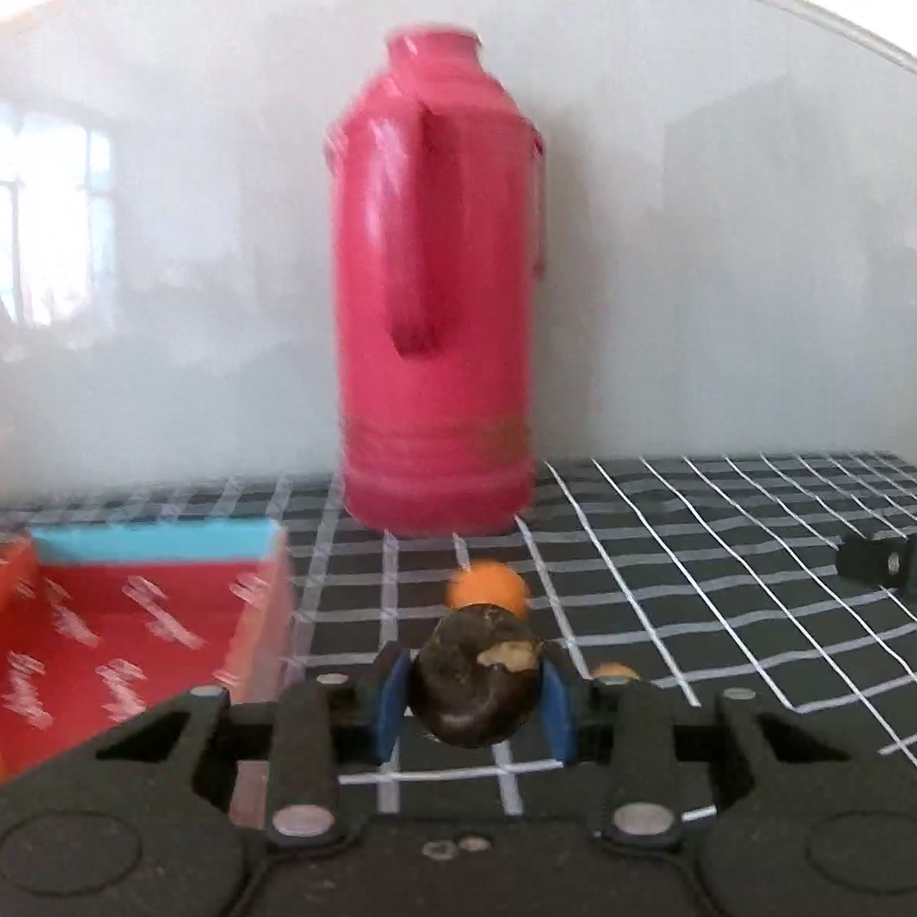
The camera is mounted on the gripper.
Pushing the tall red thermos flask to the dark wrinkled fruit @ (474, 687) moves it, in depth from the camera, closer
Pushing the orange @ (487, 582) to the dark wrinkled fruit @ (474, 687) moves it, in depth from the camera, closer
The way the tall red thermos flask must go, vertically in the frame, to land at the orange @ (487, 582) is down.
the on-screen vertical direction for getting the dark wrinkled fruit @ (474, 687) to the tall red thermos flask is up
